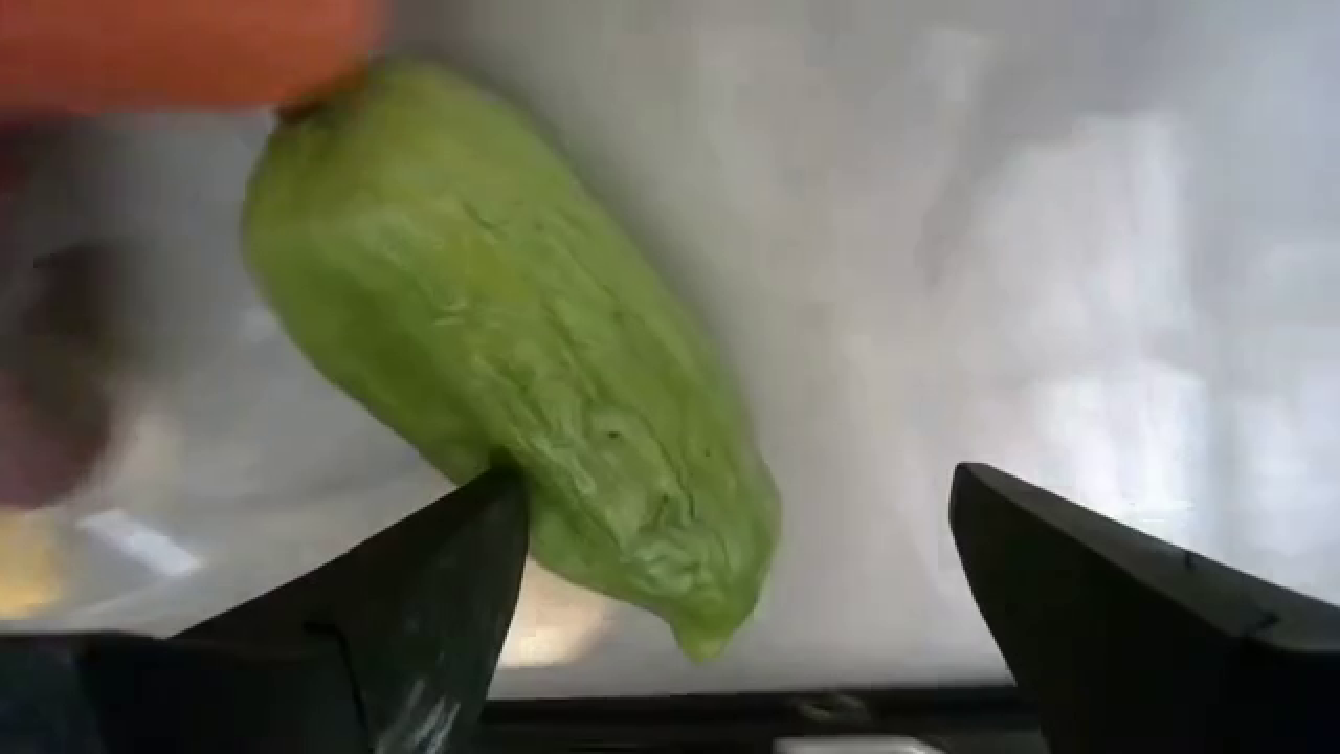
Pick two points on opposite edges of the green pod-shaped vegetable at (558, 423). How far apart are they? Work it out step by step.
True span: about 12.0 cm
Edges: (335, 91), (715, 656)
Apparent span = sqrt((715 - 335)^2 + (656 - 91)^2) = 681 px
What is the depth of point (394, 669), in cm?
6.8
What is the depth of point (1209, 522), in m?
0.14
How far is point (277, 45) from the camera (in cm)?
8.1
